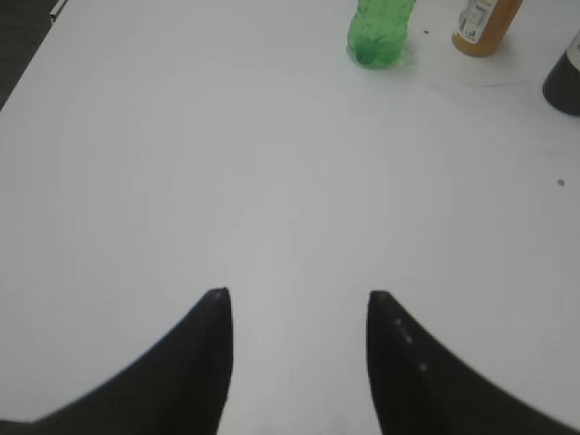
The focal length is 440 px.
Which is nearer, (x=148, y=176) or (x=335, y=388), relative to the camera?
(x=335, y=388)

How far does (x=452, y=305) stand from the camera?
35.1 cm

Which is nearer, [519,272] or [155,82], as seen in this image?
[519,272]

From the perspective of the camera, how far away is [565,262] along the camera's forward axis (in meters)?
0.382

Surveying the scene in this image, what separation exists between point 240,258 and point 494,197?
0.244 metres

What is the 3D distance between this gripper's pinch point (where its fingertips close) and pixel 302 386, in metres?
0.209

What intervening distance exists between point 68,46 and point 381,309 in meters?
0.528

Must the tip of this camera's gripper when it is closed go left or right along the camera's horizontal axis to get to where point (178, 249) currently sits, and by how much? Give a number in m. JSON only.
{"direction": "left", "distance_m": 0.095}

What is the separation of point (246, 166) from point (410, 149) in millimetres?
167

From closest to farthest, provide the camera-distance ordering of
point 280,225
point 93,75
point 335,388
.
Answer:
point 335,388 < point 280,225 < point 93,75

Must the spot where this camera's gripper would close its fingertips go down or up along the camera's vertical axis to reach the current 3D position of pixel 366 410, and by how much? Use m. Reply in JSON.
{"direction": "down", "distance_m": 0.106}

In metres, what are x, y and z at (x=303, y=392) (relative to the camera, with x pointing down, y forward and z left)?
(0.128, 0.305, -0.007)

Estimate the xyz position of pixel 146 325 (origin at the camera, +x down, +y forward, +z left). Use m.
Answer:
(0.088, 0.324, 0.106)

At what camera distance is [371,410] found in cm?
30.2

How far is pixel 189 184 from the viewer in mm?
403

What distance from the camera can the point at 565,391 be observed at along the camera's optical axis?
1.045ft

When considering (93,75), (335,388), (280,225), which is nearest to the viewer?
(335,388)

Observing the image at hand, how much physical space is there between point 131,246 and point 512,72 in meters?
0.470

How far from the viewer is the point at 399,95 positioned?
497 mm

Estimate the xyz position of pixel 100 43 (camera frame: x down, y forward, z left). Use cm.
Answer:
(-18.5, 51.4, 22.1)

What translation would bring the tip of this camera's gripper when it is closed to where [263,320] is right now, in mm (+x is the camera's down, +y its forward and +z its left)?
(54, 213, 24)

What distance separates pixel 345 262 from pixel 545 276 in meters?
0.166

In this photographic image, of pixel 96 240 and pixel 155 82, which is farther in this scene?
pixel 155 82

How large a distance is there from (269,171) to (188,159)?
0.077 m

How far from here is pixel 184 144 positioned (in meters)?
0.431

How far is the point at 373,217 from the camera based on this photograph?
1.298 ft

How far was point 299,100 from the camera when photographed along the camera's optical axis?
0.481 m
